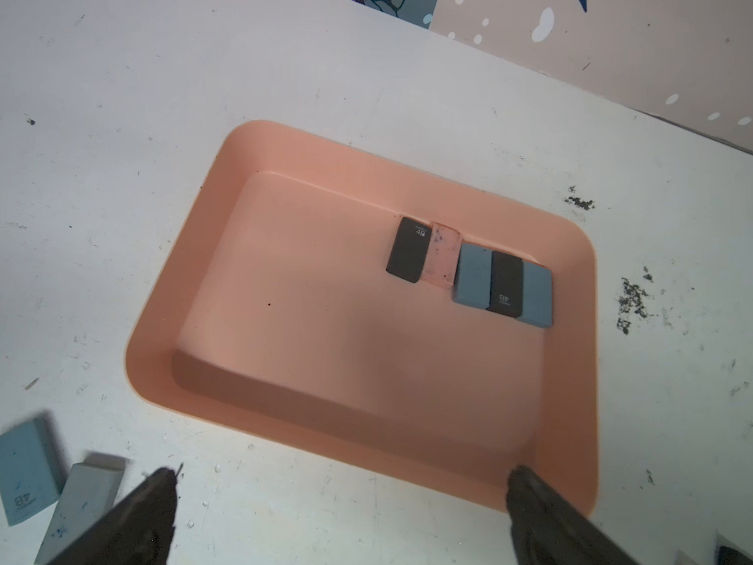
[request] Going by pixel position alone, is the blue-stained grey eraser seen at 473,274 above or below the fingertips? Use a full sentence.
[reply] The blue-stained grey eraser seen at 473,274 appears above the fingertips in the frame.
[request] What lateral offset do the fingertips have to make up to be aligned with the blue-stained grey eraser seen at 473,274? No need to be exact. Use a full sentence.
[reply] The lateral move that lines the hand up with the blue-stained grey eraser seen at 473,274 is 4 inches right.
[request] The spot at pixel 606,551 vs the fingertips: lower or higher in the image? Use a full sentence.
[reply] In the image, the spot at pixel 606,551 appears lower than the fingertips.
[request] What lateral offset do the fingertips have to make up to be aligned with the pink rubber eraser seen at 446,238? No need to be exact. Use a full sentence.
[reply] The lateral move that lines the hand up with the pink rubber eraser seen at 446,238 is 3 inches right.
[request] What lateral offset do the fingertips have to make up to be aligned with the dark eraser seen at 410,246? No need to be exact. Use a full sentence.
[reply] The lateral move that lines the hand up with the dark eraser seen at 410,246 is 2 inches right.
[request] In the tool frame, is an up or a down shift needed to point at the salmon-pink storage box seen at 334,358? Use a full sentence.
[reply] For pointing at the salmon-pink storage box seen at 334,358, the required vertical shift in the gripper frame is down.
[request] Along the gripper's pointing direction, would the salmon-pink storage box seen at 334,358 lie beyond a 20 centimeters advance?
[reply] nope
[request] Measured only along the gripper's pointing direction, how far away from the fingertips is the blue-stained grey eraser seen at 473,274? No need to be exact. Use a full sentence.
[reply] Along the gripper's pointing direction, the blue-stained grey eraser seen at 473,274 lies ahead of the fingertips by 7 inches.
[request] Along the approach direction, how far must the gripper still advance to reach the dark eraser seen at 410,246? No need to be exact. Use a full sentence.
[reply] The axial distance from the jaws to the dark eraser seen at 410,246 is 7 inches.
